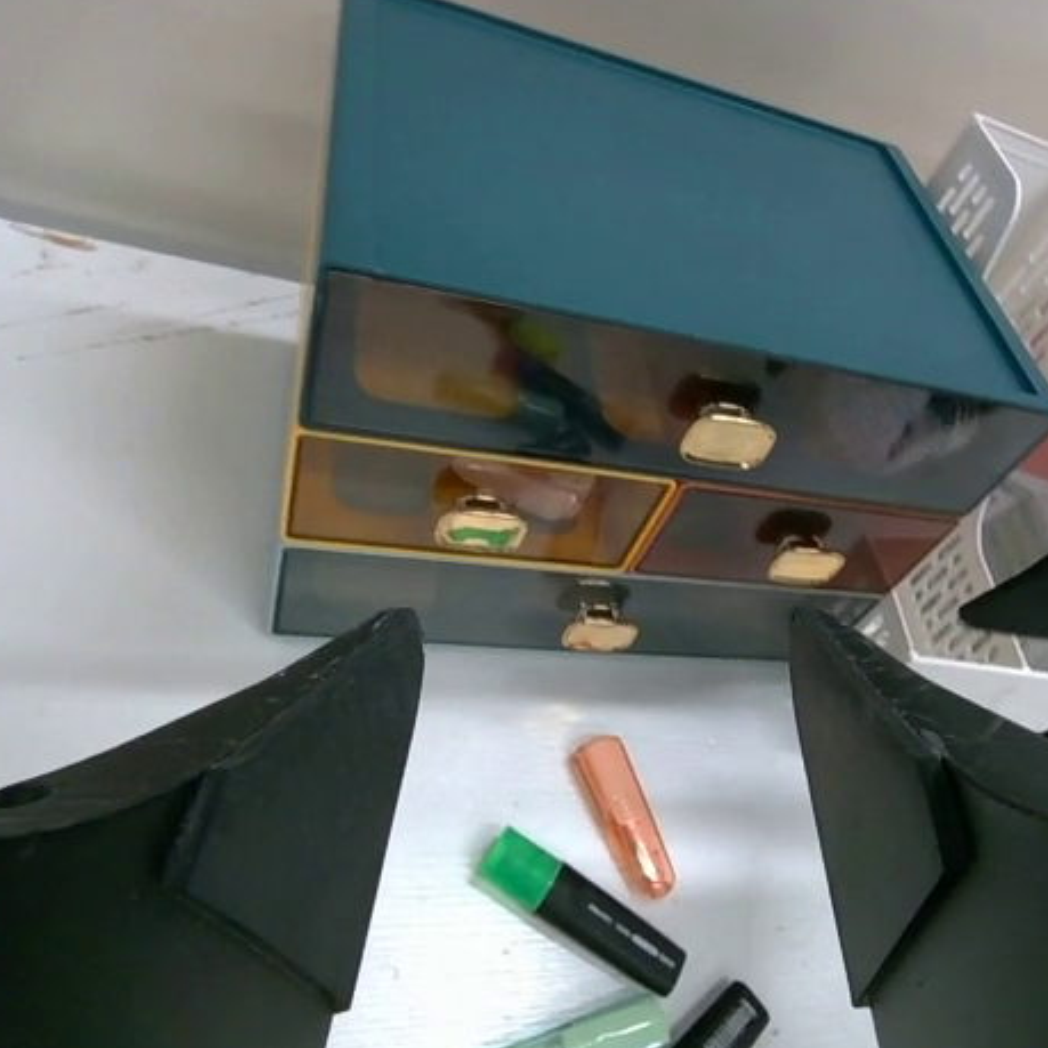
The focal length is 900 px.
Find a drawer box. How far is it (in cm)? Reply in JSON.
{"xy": [371, 494], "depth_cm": 37.5}
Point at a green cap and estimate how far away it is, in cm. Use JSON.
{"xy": [514, 868], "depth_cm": 40.7}
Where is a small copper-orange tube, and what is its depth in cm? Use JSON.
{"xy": [599, 761], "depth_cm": 46.0}
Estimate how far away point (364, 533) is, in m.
0.39
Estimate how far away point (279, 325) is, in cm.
58.4
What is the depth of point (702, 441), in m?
0.36
